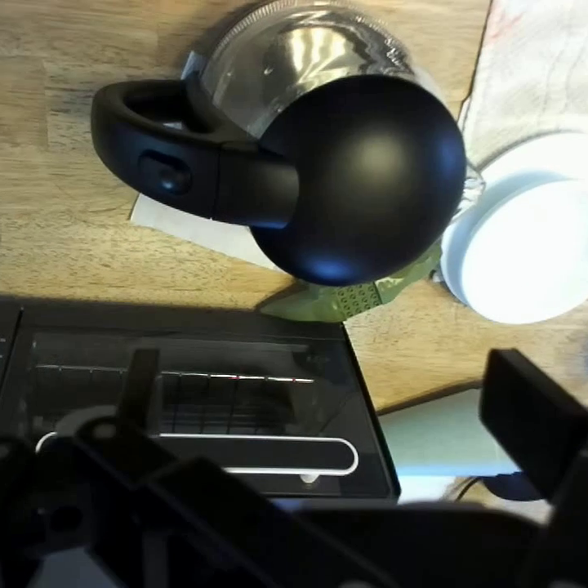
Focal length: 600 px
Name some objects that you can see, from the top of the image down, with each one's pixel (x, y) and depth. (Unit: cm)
black kettle: [308, 126], 28.6 cm
white bowl: [454, 240], 52.4 cm
white cloth: [231, 240], 52.4 cm
green plastic object: [314, 302], 55.2 cm

